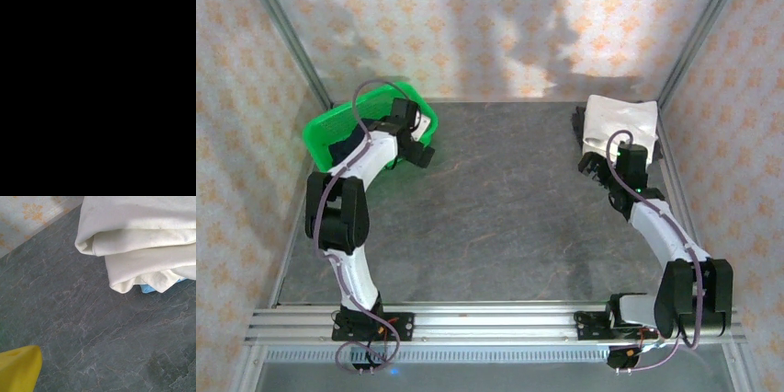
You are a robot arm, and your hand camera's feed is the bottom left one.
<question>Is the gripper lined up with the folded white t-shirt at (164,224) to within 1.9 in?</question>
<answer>no</answer>
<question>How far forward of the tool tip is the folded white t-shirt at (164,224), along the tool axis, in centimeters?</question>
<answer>about 9.6 cm</answer>
